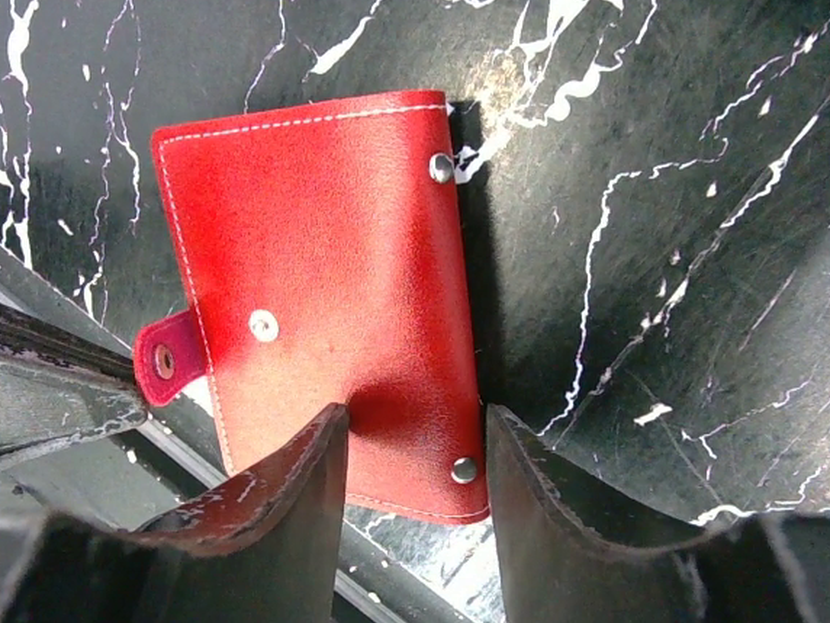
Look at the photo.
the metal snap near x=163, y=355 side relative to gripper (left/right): left
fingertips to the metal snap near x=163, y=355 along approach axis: 1.3 cm
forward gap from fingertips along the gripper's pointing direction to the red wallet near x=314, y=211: 3.0 cm
